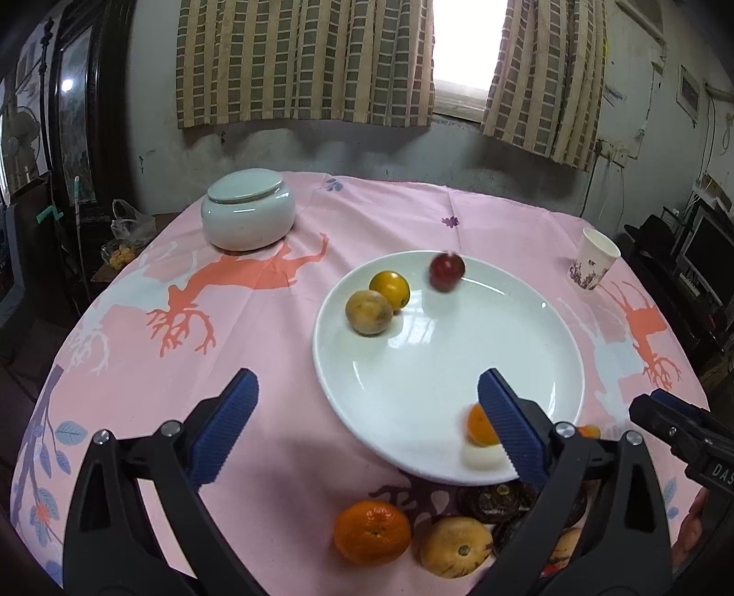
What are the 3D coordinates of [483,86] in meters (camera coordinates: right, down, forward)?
(0.411, -0.720, 0.739)

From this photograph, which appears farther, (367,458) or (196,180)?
(196,180)

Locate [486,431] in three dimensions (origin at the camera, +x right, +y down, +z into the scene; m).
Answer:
(0.083, 0.098, 0.166)

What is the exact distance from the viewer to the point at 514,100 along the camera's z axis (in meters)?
0.657

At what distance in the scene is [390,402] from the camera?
8.32 inches

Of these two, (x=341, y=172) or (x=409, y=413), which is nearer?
(x=409, y=413)

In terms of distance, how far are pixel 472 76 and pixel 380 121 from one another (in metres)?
0.396

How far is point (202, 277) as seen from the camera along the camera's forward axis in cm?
30.6

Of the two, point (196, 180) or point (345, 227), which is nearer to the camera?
point (345, 227)

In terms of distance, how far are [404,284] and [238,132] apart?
981 millimetres

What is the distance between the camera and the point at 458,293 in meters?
0.308

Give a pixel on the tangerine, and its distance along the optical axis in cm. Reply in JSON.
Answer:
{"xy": [372, 532], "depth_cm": 11.4}

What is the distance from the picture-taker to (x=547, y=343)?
25.4 centimetres

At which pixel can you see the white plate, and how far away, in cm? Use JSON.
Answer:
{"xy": [459, 367], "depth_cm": 24.1}

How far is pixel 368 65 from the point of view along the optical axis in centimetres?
59.3

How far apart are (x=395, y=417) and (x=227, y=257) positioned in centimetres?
29.0

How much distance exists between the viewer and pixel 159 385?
7.59 inches

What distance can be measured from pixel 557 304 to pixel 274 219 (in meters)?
0.394

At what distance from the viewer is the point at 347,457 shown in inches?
7.02
